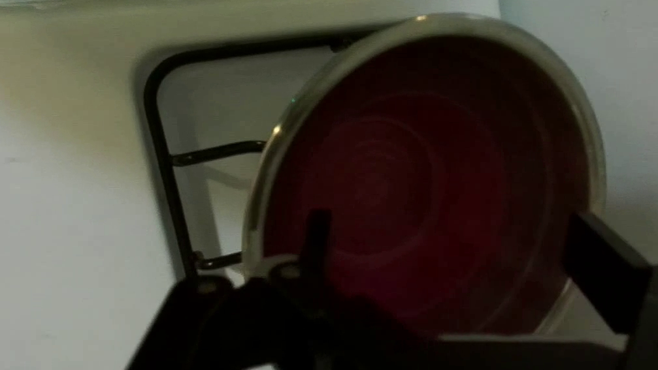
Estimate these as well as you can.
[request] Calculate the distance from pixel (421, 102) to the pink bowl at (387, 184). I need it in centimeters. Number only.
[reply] 5.7
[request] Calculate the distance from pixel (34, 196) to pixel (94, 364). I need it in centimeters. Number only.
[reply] 9.6
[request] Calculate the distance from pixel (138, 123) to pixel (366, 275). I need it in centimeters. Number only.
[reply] 15.5
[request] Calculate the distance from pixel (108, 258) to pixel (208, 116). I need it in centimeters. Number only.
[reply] 9.6
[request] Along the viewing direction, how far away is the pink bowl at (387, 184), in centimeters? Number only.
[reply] 28.8
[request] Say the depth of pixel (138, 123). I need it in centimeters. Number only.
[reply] 26.6
